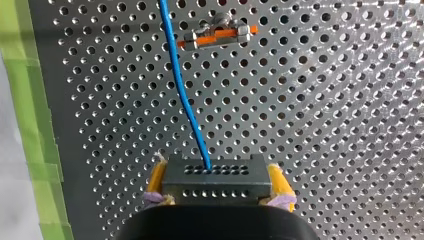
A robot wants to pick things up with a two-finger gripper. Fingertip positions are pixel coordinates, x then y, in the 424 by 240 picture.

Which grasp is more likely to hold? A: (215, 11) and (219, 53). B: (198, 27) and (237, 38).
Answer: A

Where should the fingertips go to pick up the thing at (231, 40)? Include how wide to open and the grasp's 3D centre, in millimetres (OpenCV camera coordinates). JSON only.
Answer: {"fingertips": [[213, 4], [221, 60]], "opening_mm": 31, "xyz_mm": [3, -56, 176]}

